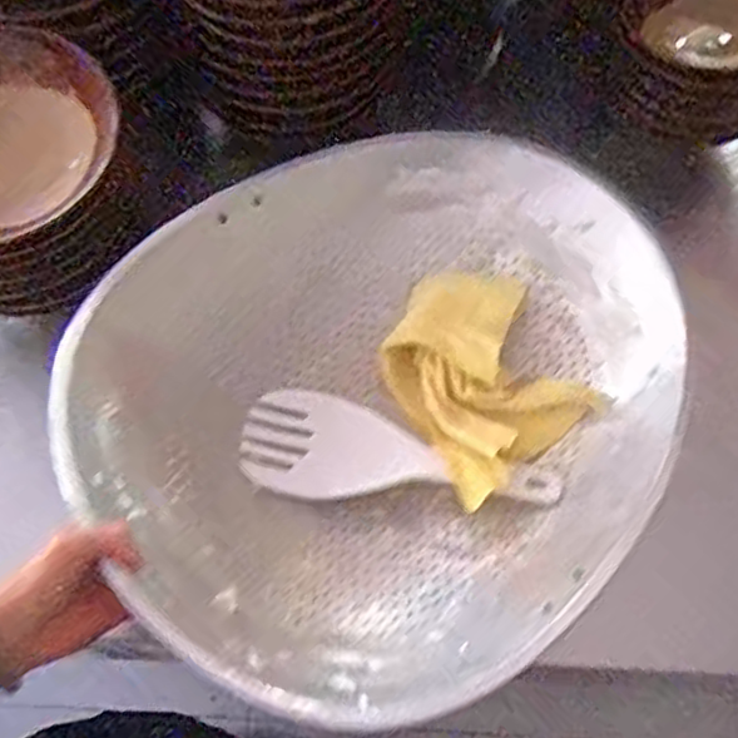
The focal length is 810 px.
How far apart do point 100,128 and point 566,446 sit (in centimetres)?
44.5

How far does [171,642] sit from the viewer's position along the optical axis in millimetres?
523

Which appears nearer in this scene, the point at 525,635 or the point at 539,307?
the point at 525,635

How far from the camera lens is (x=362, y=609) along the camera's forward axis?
1.960 feet

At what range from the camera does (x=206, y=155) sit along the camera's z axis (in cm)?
68.7

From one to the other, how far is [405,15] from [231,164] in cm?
19.6

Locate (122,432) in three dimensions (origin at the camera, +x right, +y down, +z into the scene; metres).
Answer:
(-0.178, 0.046, 0.584)

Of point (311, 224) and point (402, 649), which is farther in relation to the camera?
point (311, 224)

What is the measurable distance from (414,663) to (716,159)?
56.8 centimetres

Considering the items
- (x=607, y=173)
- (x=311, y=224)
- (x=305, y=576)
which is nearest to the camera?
(x=305, y=576)

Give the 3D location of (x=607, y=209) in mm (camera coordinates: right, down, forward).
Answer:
(205, -137, 699)

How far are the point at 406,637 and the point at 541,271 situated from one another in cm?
33.3

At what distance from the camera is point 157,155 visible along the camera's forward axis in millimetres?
651

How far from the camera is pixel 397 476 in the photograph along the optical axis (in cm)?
64.6

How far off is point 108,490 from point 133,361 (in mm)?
105

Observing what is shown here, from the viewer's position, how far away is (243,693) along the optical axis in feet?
1.69

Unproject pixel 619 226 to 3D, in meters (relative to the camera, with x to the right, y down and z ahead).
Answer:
(0.214, -0.122, 0.693)

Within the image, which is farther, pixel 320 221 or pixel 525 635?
pixel 320 221

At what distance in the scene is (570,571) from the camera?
1.867ft

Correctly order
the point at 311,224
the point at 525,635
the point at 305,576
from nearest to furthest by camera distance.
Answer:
the point at 525,635 → the point at 305,576 → the point at 311,224

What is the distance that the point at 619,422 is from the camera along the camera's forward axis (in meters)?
0.65

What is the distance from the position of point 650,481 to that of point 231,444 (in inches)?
12.67

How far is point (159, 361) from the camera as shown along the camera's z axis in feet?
2.05
